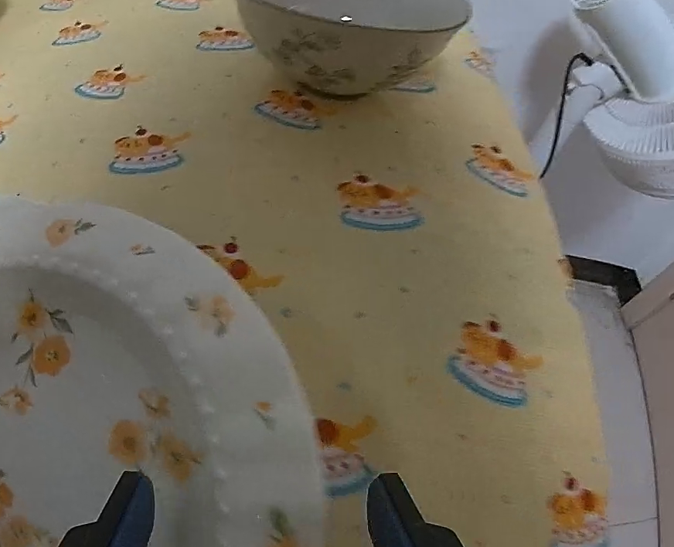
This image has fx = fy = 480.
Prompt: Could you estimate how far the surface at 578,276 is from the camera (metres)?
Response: Roughly 1.164 metres from the viewpoint.

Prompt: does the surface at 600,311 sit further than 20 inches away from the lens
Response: yes

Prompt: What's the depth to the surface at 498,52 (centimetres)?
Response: The depth is 63.0 centimetres.

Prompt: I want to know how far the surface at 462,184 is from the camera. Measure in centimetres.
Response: Approximately 23.9 centimetres.

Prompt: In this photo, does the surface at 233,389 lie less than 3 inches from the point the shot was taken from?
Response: no

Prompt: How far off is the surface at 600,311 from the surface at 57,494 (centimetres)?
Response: ~131.1 centimetres

